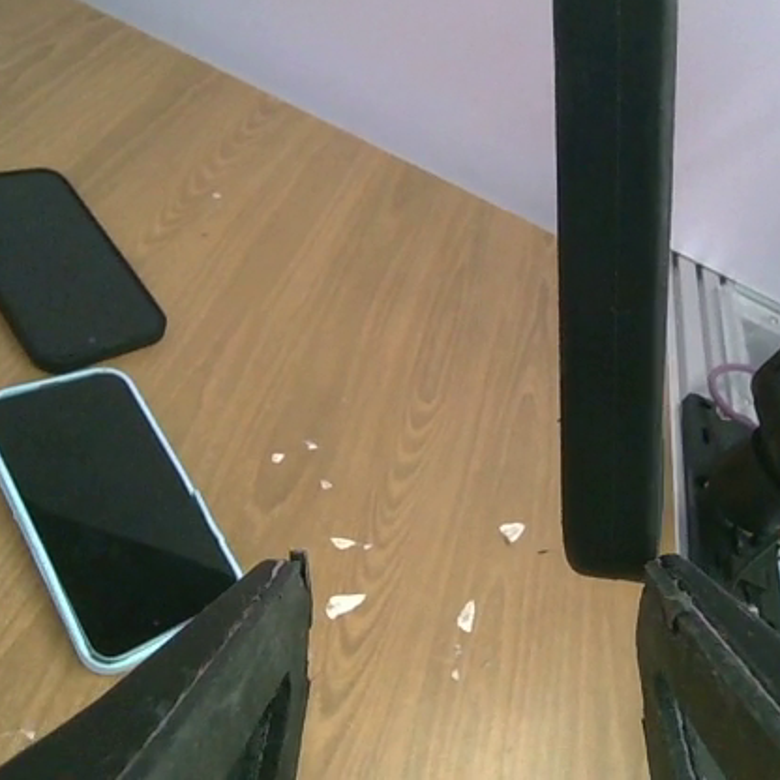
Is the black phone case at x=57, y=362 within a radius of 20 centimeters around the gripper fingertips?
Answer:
No.
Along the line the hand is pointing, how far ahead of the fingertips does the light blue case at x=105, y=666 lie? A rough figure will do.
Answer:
15 centimeters.
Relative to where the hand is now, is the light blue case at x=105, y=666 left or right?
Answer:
Left.
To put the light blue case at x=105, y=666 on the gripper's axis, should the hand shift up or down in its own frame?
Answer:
Down.
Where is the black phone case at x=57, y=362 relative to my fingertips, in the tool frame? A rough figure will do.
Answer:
22 centimeters left, 11 centimeters down and 27 centimeters forward.
